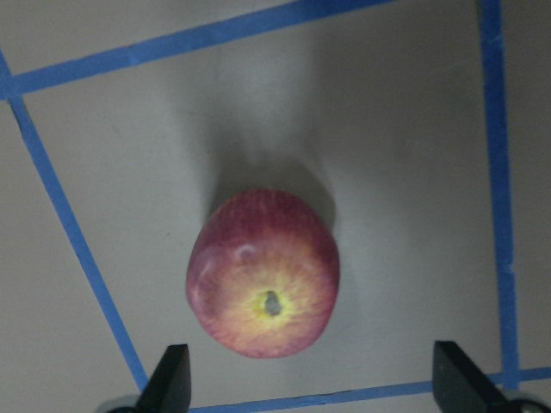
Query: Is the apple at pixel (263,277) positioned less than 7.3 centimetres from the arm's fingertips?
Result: yes
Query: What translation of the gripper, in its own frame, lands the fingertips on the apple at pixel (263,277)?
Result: left: 1.9 centimetres, up: 2.7 centimetres, forward: 1.2 centimetres
